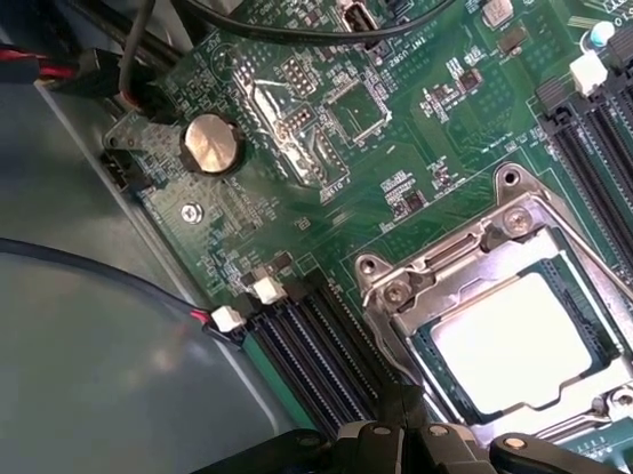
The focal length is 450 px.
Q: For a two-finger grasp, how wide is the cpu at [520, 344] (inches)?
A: 1.7 in
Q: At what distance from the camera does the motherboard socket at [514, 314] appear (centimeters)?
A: 14.8 cm
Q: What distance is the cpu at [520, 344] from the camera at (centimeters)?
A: 15.0 cm
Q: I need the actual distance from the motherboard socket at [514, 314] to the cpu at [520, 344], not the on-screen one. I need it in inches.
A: 0.4 in
